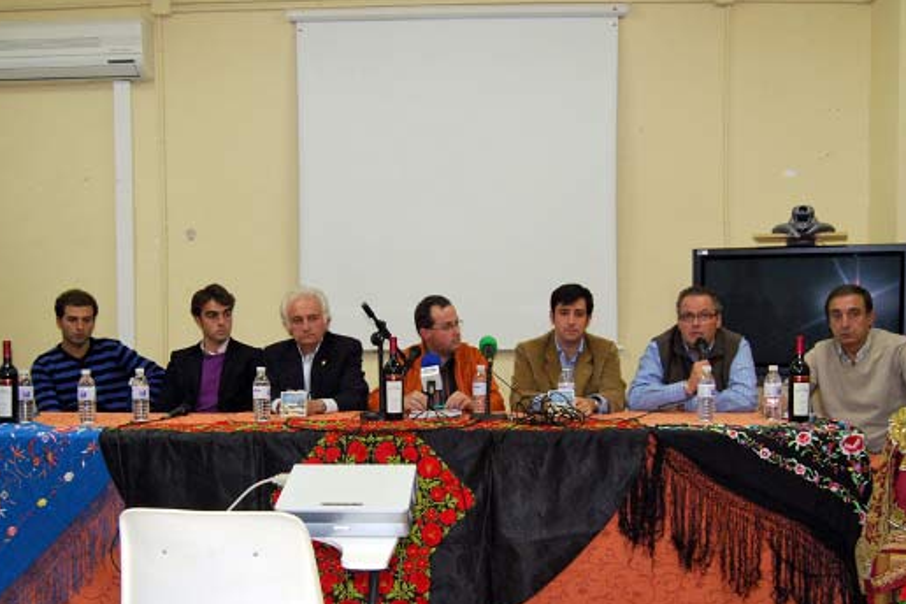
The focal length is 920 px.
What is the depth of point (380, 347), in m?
2.896
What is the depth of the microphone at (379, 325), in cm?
285.1
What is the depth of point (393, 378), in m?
2.880
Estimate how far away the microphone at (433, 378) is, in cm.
304.7
